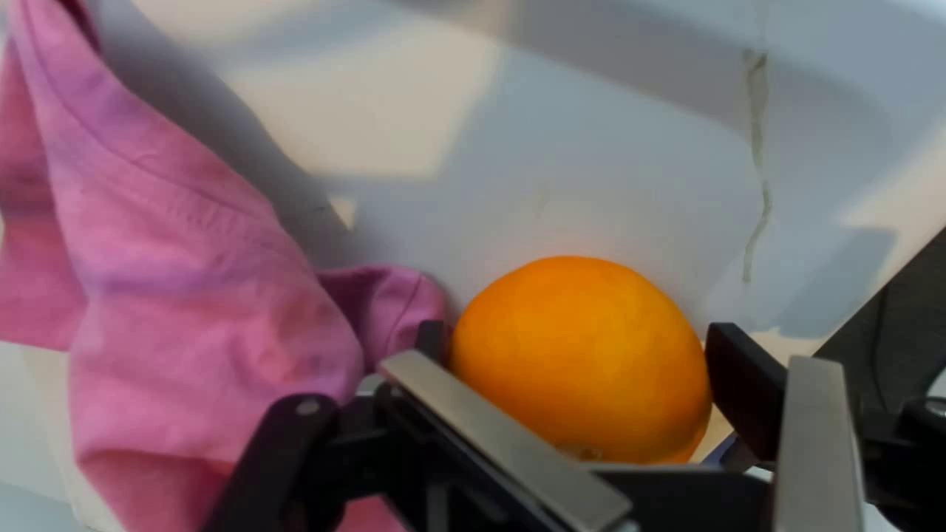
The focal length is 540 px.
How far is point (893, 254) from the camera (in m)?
0.149
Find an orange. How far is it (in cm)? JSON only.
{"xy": [584, 355], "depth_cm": 13.3}
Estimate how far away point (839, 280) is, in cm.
15.7
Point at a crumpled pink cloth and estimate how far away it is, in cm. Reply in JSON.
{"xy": [191, 296], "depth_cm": 12.8}
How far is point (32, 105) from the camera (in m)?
0.140
